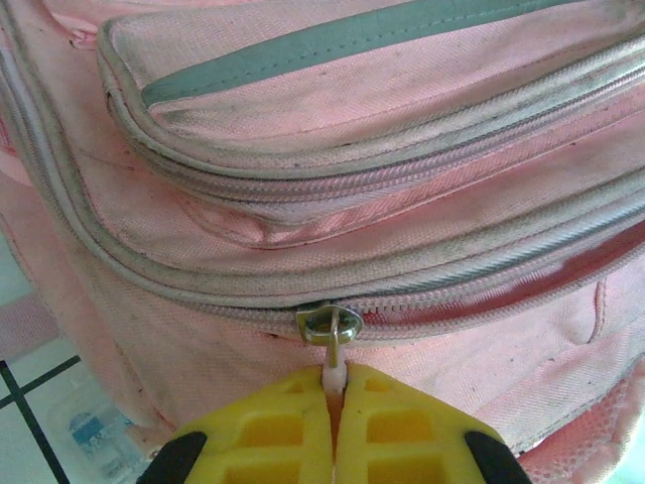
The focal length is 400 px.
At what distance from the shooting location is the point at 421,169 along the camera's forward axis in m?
0.103

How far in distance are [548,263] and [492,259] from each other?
0.018 metres

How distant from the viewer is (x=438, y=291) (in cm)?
9.7

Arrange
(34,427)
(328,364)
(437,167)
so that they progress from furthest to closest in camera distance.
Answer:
1. (34,427)
2. (437,167)
3. (328,364)

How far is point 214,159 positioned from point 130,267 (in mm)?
35

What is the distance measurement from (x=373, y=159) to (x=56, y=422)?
0.659 ft

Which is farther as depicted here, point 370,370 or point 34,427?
point 34,427

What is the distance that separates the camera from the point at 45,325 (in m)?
0.209

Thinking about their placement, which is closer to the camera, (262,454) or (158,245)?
(262,454)

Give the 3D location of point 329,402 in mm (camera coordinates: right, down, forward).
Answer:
(2, 30, 75)

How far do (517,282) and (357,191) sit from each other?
0.048 meters

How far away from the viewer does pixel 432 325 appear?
9.8 centimetres

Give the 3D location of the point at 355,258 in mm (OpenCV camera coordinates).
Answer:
(8, 3, 96)

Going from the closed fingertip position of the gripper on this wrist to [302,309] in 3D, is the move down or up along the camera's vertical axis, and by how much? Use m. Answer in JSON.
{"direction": "up", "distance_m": 0.019}

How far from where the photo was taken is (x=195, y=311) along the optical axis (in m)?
0.101

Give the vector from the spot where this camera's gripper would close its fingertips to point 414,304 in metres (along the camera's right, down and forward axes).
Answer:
(0.022, -0.020, 0.003)

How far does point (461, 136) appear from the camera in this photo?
0.341 feet

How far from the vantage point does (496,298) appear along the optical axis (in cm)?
10.2

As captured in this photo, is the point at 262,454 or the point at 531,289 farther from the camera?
the point at 531,289

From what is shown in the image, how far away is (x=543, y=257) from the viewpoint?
0.103m

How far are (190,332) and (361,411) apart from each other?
53mm

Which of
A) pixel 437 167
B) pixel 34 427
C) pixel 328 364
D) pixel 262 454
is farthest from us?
pixel 34 427

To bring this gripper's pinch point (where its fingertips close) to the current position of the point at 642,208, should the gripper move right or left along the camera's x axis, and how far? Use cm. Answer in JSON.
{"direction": "right", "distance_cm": 8.7}

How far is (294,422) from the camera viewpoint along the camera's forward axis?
2.77 inches

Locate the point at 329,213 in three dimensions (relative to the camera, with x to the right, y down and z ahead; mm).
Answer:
(2, -8, 100)

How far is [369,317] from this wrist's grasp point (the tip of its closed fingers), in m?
0.020

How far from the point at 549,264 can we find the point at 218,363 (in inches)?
3.59
